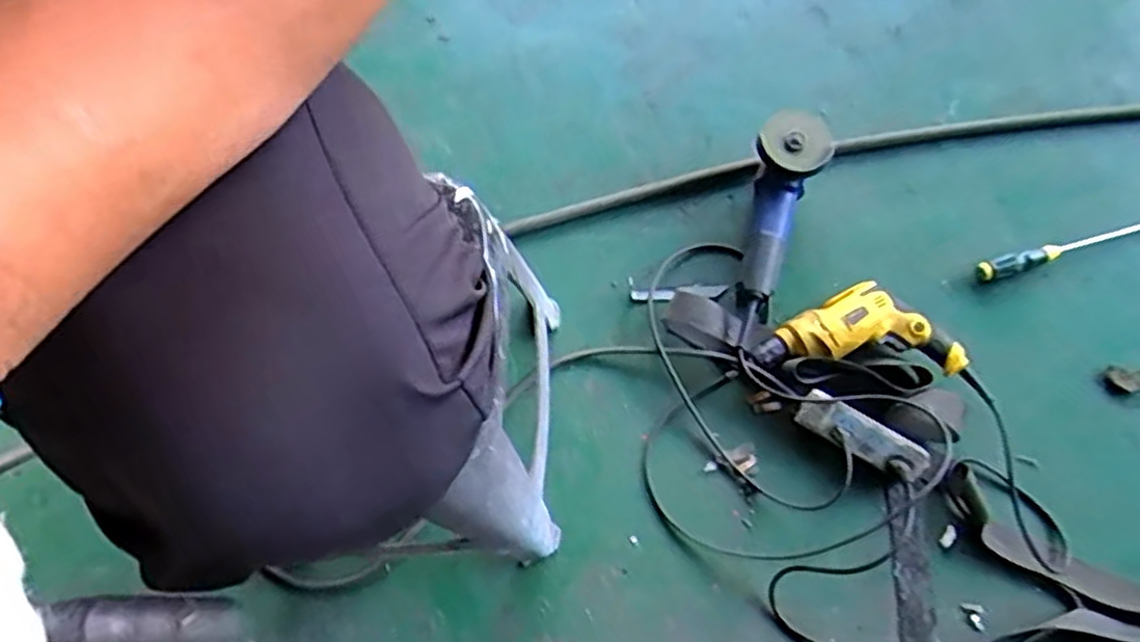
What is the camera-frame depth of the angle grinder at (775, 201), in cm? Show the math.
Opposite edges: (819, 117), (743, 288)
Actual size across the line of sight ≈ 27.5 cm
Size in the image = √((819 − 743)² + (288 − 117)²) = 187 px
Focal length ≈ 770 px
Depth = focal length × actual size ÷ size in the image = 770 × 27.5 ÷ 187 = 113.2 cm
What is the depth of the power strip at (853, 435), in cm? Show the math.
Opposite edges: (802, 403), (924, 472)
Actual size across the line of sight ≈ 18.9 cm
Size in the image = √((924 − 802)² + (472 − 403)²) = 140 px
Depth = focal length × actual size ÷ size in the image = 770 × 18.9 ÷ 140 = 103.9 cm
